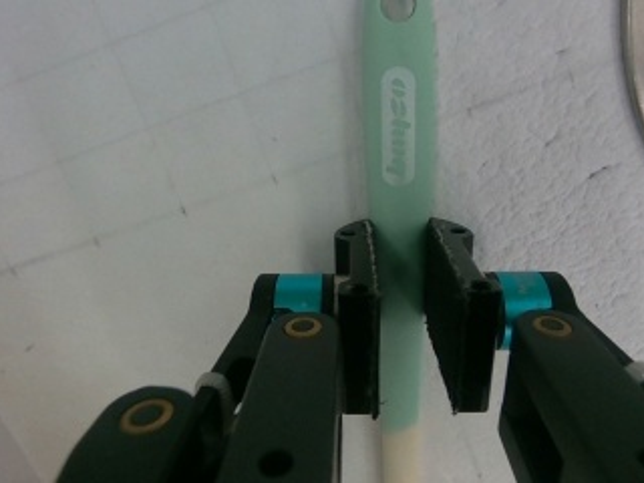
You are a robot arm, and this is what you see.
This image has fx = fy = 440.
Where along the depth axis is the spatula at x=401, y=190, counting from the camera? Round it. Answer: Around 4 inches.
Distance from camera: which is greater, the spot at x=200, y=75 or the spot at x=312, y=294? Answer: The spot at x=200, y=75.
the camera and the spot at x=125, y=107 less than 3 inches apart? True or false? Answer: False.
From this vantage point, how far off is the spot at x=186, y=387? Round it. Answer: Around 5 inches.
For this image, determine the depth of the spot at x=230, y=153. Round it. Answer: Around 4 inches.
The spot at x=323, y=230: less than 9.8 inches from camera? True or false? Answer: True.
